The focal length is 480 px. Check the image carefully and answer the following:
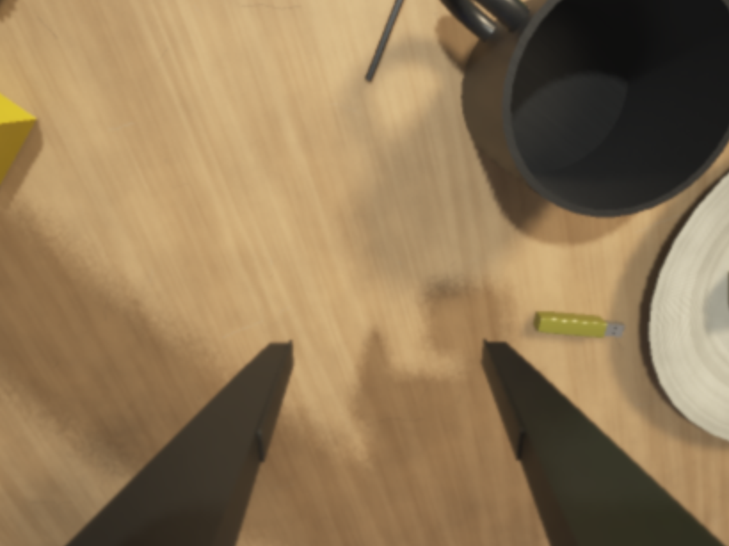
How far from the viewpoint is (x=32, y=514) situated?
0.360 metres

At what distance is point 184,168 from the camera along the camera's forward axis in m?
0.264

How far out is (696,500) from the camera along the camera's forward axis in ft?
1.142

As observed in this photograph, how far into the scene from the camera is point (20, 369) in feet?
1.030

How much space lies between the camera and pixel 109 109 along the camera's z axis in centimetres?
25.4

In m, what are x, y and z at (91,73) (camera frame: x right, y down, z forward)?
(-0.136, -0.100, 0.247)

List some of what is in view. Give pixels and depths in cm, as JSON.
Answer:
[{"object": "mug", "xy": [603, 79], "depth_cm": 23.8}, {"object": "hex key", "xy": [399, 0], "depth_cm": 22.8}, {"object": "plug", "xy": [576, 324], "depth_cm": 28.3}]

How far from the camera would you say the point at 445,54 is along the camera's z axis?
23.9 cm

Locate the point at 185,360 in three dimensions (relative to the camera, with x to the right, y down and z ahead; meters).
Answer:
(-0.111, 0.054, 0.310)

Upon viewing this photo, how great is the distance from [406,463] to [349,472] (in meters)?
0.040

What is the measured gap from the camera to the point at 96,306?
0.297 m

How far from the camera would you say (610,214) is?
7.12 inches

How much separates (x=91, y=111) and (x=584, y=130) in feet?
0.840
